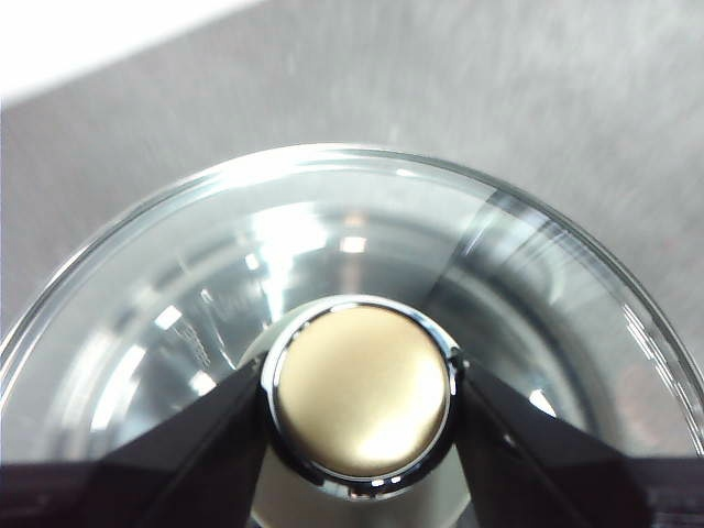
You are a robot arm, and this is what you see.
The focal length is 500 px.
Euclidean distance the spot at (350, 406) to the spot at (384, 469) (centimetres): 1.4
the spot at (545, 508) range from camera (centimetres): 7.6
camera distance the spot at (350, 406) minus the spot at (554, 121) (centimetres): -43.5
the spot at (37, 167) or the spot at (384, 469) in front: spot at (384, 469)
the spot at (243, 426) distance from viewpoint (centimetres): 10.1
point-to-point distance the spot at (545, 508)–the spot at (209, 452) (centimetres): 5.5
